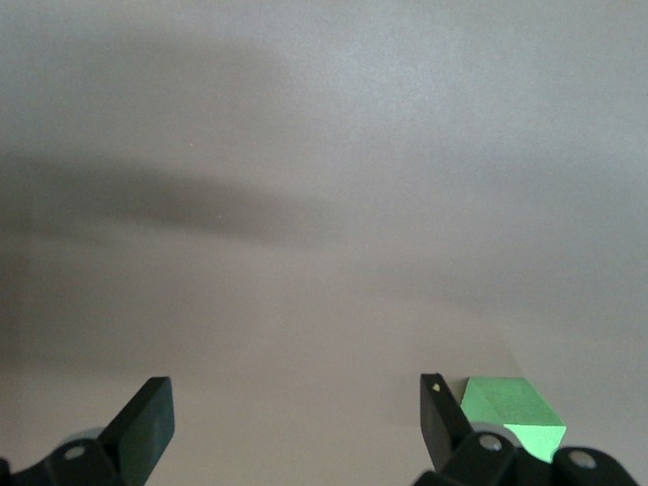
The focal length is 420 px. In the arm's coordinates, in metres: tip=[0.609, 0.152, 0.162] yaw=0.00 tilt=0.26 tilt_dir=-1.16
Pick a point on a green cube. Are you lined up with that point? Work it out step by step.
Green cube: pixel (512, 409)
Going straight down, the gripper lands at: (285, 230)
Gap right in the picture ~ 0.188 m
Gap up in the picture ~ -0.162 m
Picture right, in the arm's axes = (cos(yaw), sin(yaw)) = (cos(0.00), sin(0.00)) = (1.000, 0.000)
Picture up, in the arm's axes = (-sin(yaw), cos(yaw)) = (0.000, 1.000)
Move = gap right * picture right + gap up * picture up = 0.188 * (1.000, 0.000) + (-0.162) * (0.000, 1.000) = (0.188, -0.162) m
New position = tip + move = (0.609, 0.152) + (0.188, -0.162) = (0.797, -0.010) m
Distance to move = sqrt(0.188**2 + (-0.162)**2) = 0.248 m
Lined up (within 0.02 m)? 0.248 >= 0.02, so no
